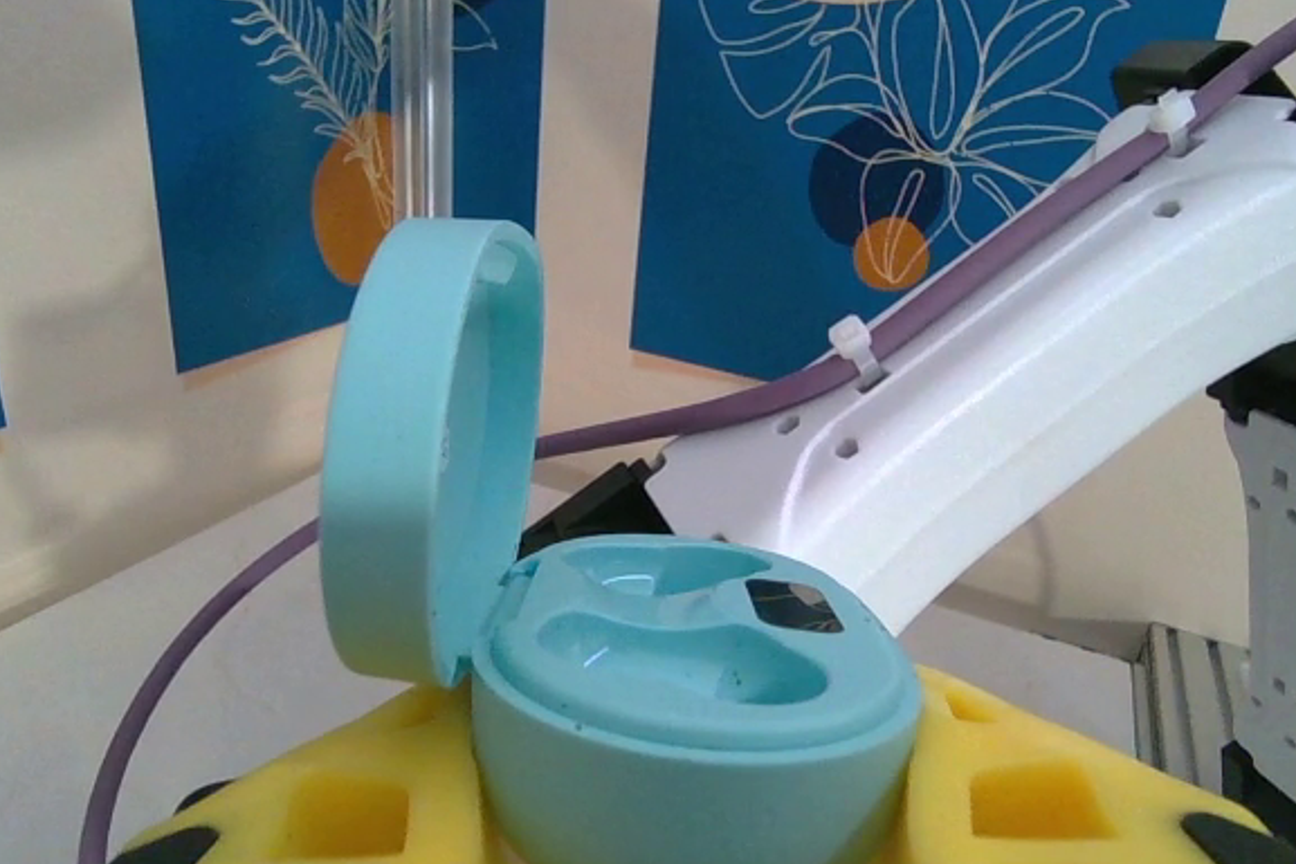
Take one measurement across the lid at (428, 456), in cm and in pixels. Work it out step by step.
Real size ≈ 4.1 cm
Endpoints: (402, 677), (456, 221)
Apparent size = √((456 − 402)² + (677 − 221)²) = 459 px
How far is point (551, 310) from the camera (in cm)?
87.4
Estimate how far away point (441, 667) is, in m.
0.078
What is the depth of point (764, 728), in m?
0.067
